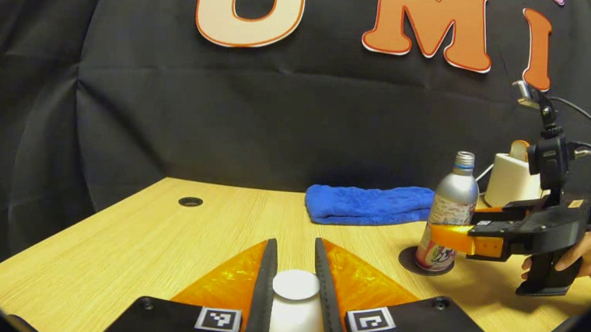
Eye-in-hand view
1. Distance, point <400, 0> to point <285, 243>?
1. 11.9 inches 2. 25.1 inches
2
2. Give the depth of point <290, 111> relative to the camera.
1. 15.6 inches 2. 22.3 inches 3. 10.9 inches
2
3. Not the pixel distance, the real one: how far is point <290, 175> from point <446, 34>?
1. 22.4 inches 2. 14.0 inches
1
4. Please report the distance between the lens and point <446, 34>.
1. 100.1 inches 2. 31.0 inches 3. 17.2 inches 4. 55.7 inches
3
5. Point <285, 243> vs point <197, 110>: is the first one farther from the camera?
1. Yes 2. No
2
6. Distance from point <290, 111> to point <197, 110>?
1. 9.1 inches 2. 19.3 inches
1
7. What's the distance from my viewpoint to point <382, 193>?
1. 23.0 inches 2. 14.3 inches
1
